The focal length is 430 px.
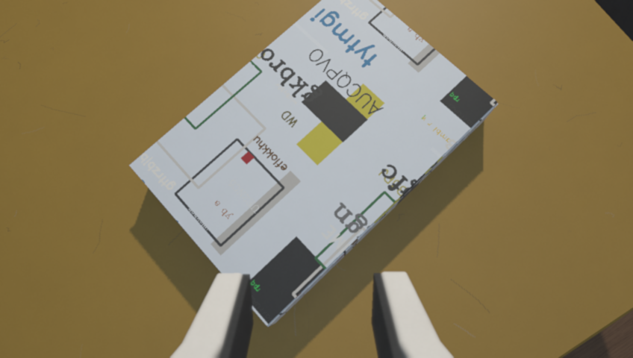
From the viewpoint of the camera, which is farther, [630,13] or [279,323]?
[630,13]

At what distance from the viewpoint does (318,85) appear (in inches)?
11.88

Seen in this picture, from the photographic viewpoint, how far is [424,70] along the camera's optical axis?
11.80 inches

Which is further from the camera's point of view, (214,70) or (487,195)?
(214,70)

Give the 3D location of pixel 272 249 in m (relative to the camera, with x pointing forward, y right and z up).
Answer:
(0.276, -0.028, -0.045)

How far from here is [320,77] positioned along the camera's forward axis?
303 millimetres

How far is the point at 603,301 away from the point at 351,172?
18.8cm

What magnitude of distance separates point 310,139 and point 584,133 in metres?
0.200

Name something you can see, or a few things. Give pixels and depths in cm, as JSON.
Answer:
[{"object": "book", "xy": [311, 147], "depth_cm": 29.1}]

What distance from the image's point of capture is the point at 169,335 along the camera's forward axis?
0.297m

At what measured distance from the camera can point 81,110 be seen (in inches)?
13.51

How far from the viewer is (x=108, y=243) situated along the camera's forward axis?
315mm

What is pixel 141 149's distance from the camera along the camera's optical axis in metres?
0.332

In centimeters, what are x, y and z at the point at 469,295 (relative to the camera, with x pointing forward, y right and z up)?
(29.2, 10.4, -7.9)

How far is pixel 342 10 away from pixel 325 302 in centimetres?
21.0

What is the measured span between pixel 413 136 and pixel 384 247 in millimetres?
80

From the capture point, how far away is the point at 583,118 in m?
0.317
